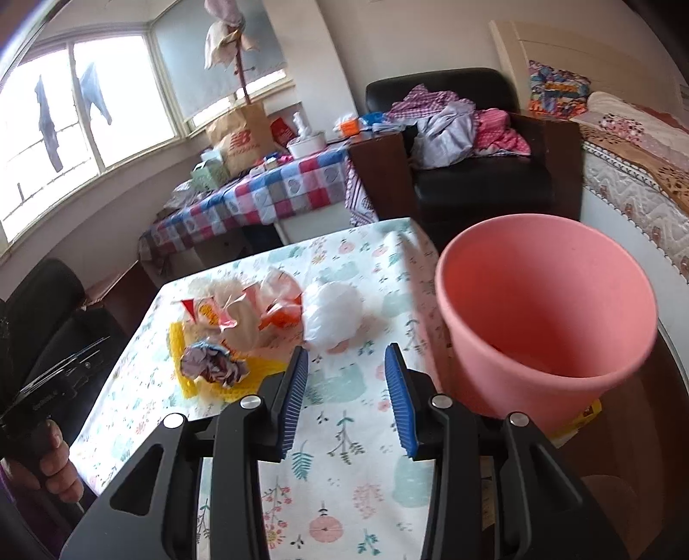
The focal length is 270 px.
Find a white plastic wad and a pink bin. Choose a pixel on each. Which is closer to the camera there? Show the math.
White plastic wad: pixel (331, 312), depth ≈ 22.4 cm
Pink bin: pixel (547, 314), depth ≈ 27.1 cm
Depths: 22.4 < 27.1
Closer: white plastic wad
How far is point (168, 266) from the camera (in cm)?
129.8
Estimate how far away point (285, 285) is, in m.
0.282
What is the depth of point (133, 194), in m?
1.128
